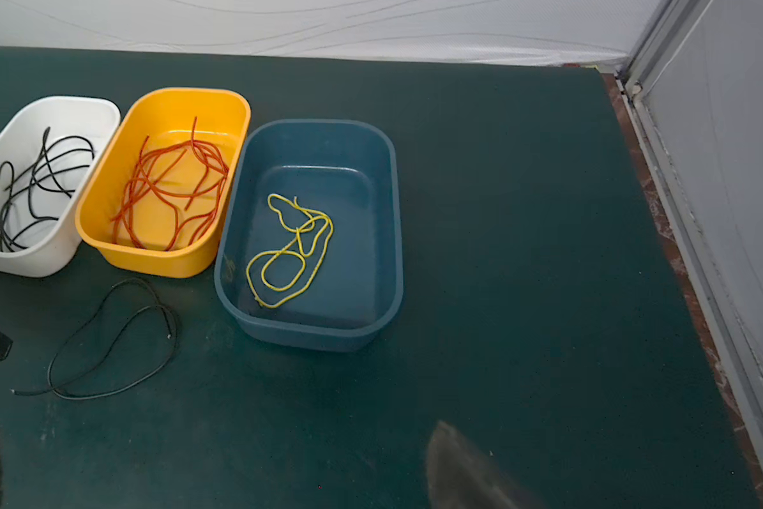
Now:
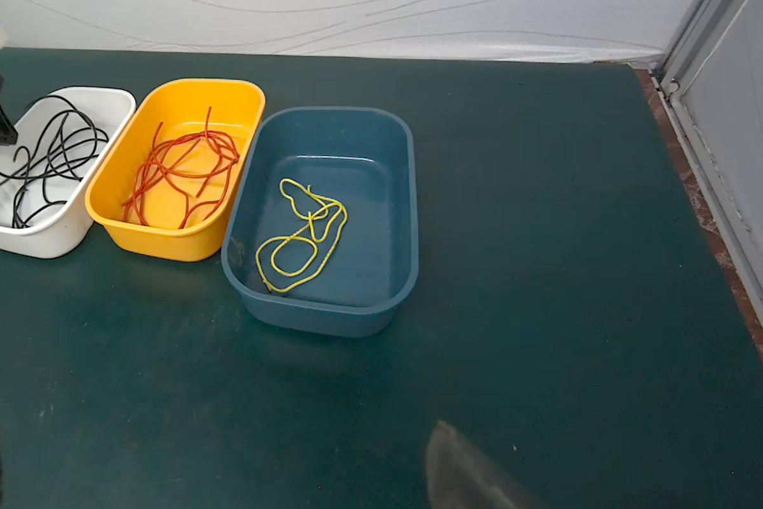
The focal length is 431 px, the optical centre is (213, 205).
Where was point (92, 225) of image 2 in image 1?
[82, 243]
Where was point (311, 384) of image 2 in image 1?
[303, 399]
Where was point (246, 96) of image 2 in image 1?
[231, 106]
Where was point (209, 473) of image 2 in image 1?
[209, 490]
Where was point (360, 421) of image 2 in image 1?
[350, 433]
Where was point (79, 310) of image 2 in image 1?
[74, 329]
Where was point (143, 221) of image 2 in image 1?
[134, 239]
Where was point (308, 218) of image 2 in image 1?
[296, 230]
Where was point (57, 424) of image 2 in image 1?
[59, 447]
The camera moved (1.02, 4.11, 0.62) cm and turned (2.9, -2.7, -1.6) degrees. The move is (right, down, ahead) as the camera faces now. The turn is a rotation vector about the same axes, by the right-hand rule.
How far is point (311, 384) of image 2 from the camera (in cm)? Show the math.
Match in image 1: (303, 399)
Lens distortion: small, but non-square pixels can throw off triangulation
Depth ~ 36.3 cm
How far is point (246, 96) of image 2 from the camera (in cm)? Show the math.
Match in image 1: (231, 106)
Lens distortion: small
Corrected for the turn = (231, 106) rotated by (-2.9, 2.7, 1.6) degrees = (254, 129)
Parallax in y = 129 - 96 = 33 px
Pixels from centre = 129 - 205 = -76 px
Depth = (focal length * move down - pixels from centre * move ahead) / parallax = (431 * 4.11 - (-76) * 0.62) / 33 = (1771.41 - (-47.12)) / 33 = 1818.53 / 33 = 55.1 cm
